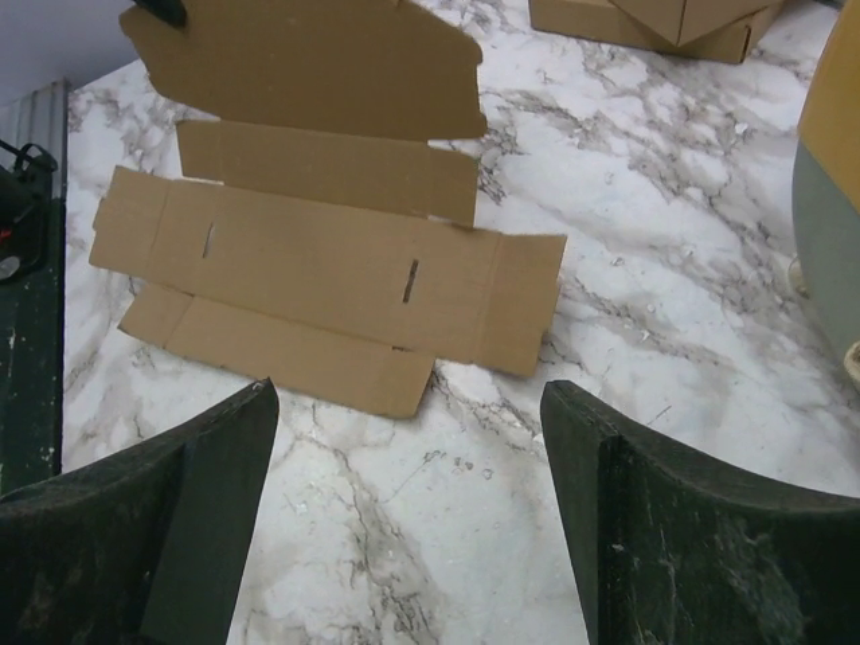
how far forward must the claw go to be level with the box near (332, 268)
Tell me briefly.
Roughly 19.1 cm.

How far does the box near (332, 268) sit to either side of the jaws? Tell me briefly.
For the box near (332, 268): 6.1 cm to the left.

